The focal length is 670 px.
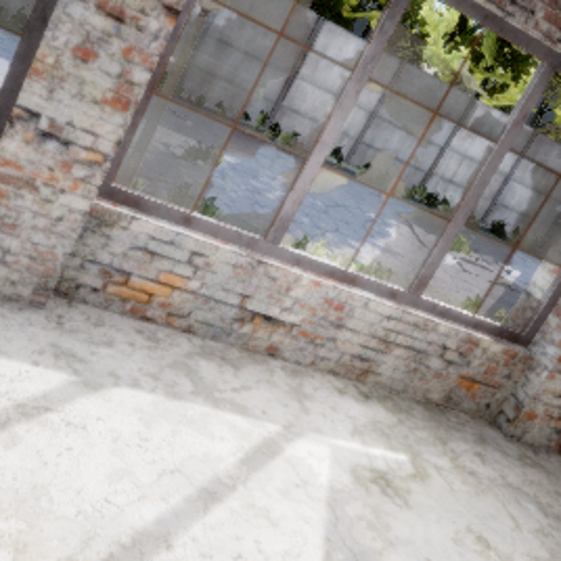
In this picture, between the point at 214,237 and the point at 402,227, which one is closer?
the point at 214,237

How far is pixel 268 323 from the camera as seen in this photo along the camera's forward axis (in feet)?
16.3

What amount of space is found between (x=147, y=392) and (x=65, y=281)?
37.2 inches

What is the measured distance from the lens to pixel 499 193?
22840 mm

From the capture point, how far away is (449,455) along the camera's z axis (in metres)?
5.16

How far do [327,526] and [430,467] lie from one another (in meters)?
1.30

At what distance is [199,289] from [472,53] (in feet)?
66.7

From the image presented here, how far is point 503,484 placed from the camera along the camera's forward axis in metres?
5.18

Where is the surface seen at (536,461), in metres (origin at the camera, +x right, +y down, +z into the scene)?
(2.11, 1.43, 5.79)

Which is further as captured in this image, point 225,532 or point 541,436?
point 541,436

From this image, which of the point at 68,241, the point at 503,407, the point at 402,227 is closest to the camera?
the point at 68,241

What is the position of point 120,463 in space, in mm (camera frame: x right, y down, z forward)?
(-778, 856, 3471)

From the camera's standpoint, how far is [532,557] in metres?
4.54

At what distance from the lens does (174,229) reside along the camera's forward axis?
441cm

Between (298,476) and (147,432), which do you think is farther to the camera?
(298,476)

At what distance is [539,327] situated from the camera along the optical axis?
19.1ft

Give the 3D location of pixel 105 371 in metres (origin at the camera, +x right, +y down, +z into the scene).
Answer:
(-1.01, 0.49, 4.02)

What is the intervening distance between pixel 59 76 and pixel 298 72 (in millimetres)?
16181

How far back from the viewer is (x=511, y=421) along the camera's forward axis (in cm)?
588

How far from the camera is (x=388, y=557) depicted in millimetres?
3858

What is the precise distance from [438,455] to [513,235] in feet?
65.7

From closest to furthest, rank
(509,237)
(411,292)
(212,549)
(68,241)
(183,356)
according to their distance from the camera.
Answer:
1. (212,549)
2. (68,241)
3. (183,356)
4. (411,292)
5. (509,237)

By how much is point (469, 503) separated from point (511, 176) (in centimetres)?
1986
